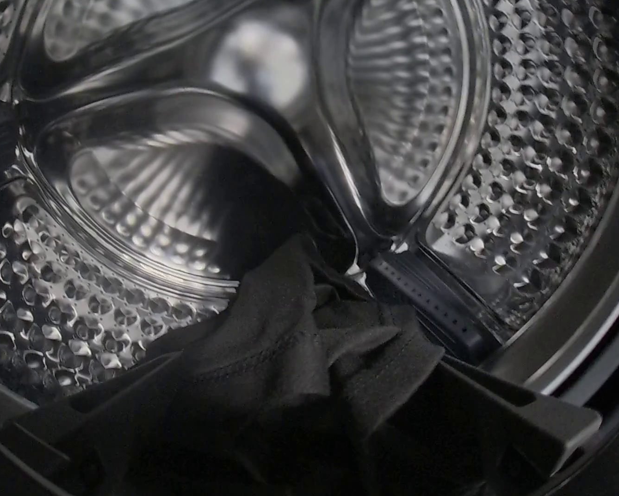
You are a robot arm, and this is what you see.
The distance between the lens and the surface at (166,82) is 145 mm.
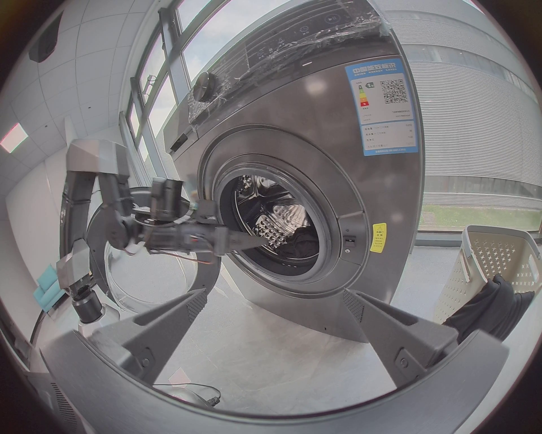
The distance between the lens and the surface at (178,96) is 958 mm.
